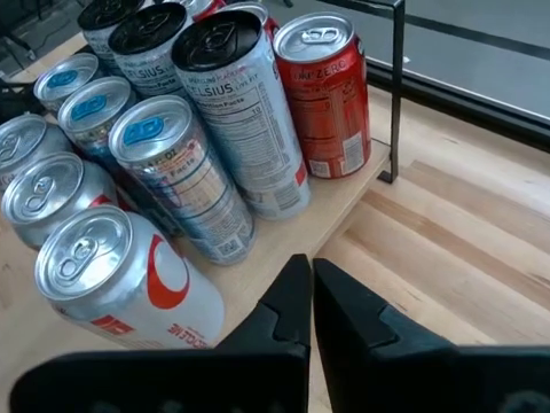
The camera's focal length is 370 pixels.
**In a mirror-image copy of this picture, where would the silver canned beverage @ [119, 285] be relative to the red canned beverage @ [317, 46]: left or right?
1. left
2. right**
2. right

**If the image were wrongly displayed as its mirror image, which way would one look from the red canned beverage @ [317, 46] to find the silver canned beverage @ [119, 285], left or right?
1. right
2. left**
1. right

